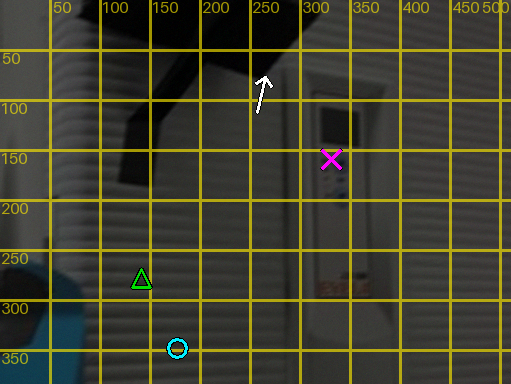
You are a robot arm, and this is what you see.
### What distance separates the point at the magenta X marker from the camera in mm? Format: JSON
{"result_mm": 407}

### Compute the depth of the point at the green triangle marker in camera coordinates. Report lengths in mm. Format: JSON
{"result_mm": 351}

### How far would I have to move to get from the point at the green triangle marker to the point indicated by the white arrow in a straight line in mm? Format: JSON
{"result_mm": 129}

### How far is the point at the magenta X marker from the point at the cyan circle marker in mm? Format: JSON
{"result_mm": 135}

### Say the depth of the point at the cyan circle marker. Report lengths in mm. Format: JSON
{"result_mm": 355}

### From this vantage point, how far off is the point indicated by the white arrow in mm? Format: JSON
{"result_mm": 395}

